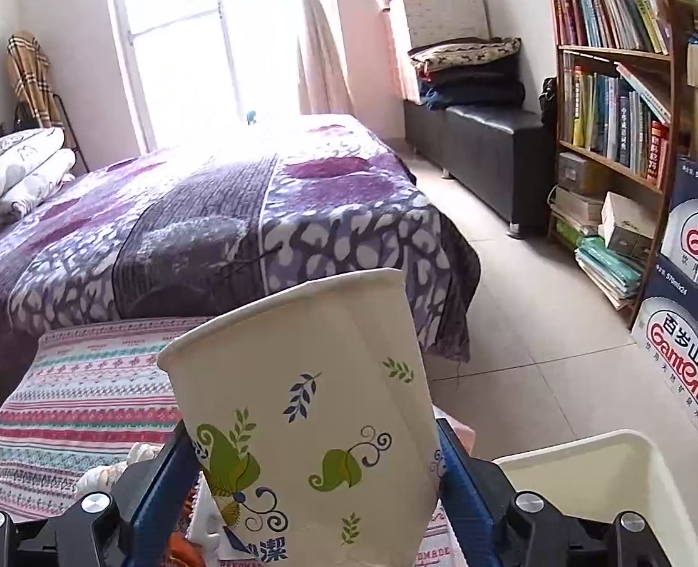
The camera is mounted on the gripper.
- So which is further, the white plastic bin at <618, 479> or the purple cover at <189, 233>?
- the purple cover
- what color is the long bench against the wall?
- The bench is black.
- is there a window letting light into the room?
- Yes, there's a bright window at the back of the room.
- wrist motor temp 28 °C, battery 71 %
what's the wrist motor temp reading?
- 28 °C
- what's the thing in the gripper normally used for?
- It's a paper cup, normally used for holding drinks.
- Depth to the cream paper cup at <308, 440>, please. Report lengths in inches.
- About 3.3 in from the camera.
